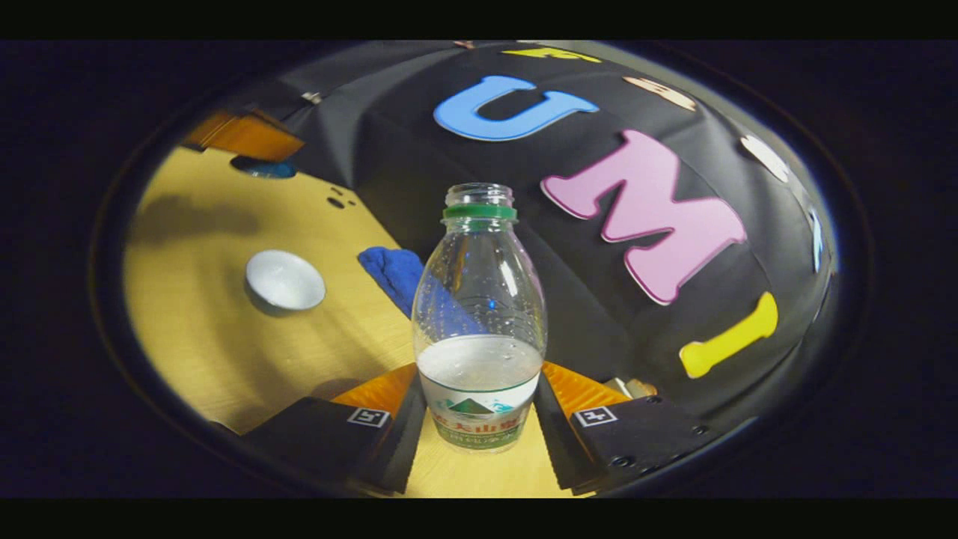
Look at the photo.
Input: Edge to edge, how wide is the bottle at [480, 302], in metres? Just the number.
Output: 0.061
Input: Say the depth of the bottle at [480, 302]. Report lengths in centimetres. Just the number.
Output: 9.8
